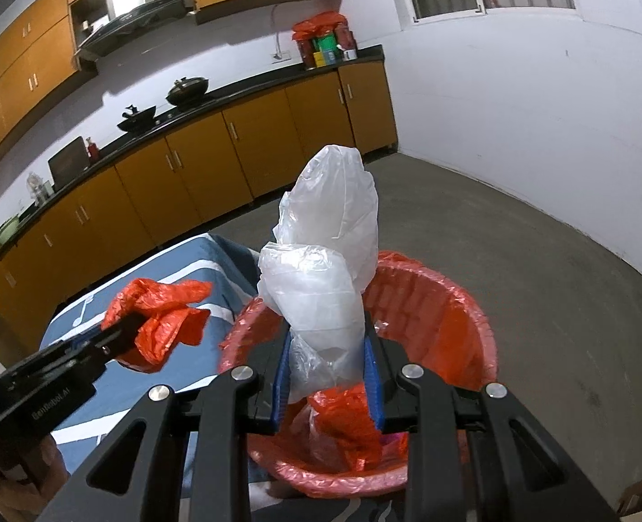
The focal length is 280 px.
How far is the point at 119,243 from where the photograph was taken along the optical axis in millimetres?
1548

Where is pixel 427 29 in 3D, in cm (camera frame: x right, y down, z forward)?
(60.6, -133.0, 110.2)

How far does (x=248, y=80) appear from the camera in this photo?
182.3 centimetres

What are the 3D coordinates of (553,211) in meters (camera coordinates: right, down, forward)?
(1.137, -0.232, 0.993)

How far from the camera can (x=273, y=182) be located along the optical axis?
181.1 cm

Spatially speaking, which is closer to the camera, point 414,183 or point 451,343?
point 451,343

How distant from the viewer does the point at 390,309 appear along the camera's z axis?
38.1 cm

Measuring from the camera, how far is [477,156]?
133.9cm

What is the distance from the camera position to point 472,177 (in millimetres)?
1460

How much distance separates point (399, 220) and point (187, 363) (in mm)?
1210

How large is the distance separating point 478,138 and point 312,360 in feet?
5.311

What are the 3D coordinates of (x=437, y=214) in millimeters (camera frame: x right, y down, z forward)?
(575, -225, 1275)

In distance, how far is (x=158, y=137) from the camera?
53.25 inches

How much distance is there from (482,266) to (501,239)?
20.3 cm

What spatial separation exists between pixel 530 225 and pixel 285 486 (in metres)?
1.352

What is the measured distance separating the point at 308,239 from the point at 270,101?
1.737 m

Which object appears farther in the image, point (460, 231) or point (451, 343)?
point (460, 231)

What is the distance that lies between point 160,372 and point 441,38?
179.6cm

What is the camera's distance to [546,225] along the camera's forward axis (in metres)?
0.983

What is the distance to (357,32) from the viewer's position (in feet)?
5.335

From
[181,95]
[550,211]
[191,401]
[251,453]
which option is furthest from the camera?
[181,95]

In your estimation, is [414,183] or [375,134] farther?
[375,134]

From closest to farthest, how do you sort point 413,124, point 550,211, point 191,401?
point 191,401
point 550,211
point 413,124
